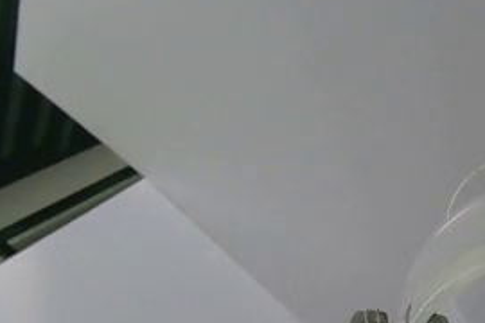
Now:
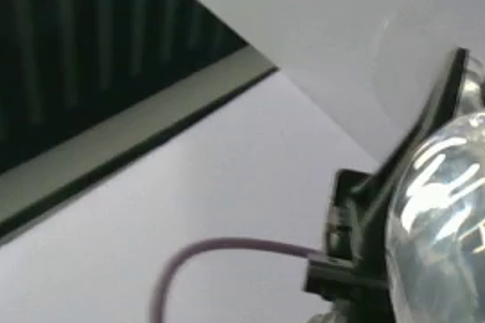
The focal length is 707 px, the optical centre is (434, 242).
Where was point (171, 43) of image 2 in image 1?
[13, 141]
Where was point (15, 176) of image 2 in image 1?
out of view
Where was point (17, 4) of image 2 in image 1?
out of view
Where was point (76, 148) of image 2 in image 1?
out of view
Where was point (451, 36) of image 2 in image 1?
[323, 153]
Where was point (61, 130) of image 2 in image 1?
out of view
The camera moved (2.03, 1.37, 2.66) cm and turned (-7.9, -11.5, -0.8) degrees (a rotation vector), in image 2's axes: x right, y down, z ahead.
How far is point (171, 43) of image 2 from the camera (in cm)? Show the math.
Match in image 1: (13, 141)
Lens distortion: too large to triangulate
Depth by eye ≈ 312.5 cm
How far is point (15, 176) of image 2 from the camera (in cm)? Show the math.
Match in image 1: out of view, so can't triangulate
Depth by eye ≈ 284.2 cm
